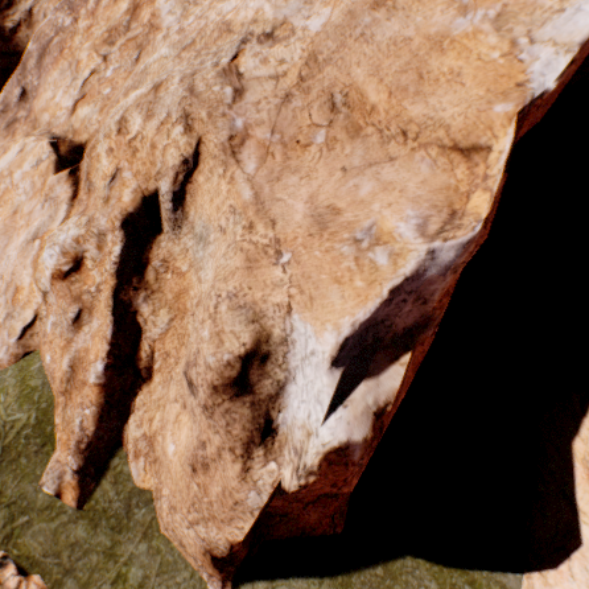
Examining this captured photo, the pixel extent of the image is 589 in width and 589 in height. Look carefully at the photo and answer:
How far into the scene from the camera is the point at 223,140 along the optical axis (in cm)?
1697

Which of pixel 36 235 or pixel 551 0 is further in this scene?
pixel 36 235

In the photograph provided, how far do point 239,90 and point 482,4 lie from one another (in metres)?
9.66

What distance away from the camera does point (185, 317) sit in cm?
1696

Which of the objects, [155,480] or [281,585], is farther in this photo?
[155,480]

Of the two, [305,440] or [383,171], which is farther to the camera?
[383,171]

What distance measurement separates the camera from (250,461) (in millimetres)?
13022

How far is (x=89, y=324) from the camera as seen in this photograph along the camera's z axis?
18156 mm

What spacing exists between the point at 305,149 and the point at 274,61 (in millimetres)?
5140

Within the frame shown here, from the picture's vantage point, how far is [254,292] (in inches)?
523

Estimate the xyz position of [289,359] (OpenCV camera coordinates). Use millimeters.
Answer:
(-155, 1958, 12742)

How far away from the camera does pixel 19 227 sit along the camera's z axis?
22.5 meters

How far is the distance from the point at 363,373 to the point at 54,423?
13951 mm

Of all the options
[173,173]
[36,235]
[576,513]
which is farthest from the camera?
[36,235]

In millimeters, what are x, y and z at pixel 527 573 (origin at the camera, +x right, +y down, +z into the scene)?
(7056, 8470, 13163)

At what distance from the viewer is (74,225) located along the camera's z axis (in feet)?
62.4

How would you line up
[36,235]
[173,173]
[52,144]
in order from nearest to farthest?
[173,173]
[36,235]
[52,144]

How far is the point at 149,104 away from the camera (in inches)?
753

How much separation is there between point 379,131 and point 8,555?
21.5 m

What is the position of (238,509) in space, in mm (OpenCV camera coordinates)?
(-1764, 6670, 13268)

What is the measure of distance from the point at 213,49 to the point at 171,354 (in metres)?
15.5

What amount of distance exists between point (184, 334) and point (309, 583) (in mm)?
9672

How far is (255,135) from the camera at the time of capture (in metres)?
17.0
